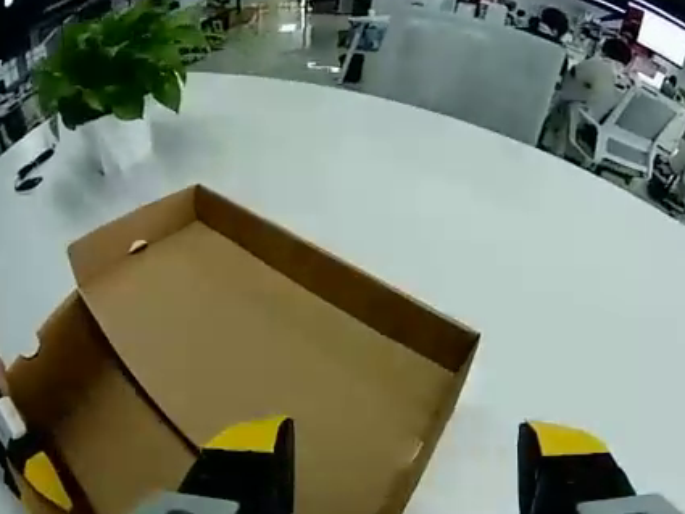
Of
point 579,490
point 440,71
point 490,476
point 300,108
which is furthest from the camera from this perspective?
point 440,71

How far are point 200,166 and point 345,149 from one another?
20.4 centimetres

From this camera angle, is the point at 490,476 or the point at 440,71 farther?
the point at 440,71

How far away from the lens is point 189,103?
473 mm

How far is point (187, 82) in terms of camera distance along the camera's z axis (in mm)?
512

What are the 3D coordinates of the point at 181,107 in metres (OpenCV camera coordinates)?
(-0.266, -0.239, 0.465)

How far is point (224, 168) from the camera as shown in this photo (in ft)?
1.31

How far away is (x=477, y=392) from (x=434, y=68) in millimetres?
732

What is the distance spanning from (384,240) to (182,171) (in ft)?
0.87

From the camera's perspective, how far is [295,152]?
0.45 meters

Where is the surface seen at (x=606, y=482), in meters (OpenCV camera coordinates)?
(0.063, 0.056, 0.050)

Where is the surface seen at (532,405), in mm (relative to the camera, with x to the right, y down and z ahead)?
(198, 158, 294)

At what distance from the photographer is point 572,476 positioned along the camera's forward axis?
0.183 ft

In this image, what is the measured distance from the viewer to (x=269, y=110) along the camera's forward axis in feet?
1.63

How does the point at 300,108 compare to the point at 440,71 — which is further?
the point at 440,71

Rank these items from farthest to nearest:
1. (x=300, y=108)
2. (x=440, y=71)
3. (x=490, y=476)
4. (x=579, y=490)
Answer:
(x=440, y=71) → (x=300, y=108) → (x=490, y=476) → (x=579, y=490)

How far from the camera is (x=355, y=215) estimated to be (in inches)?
15.61

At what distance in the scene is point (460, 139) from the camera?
22.48 inches

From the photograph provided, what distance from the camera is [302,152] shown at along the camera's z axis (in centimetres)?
44.7

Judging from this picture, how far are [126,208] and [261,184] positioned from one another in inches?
6.67

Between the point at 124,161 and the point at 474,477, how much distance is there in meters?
0.54

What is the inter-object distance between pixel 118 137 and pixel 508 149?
70.0 centimetres
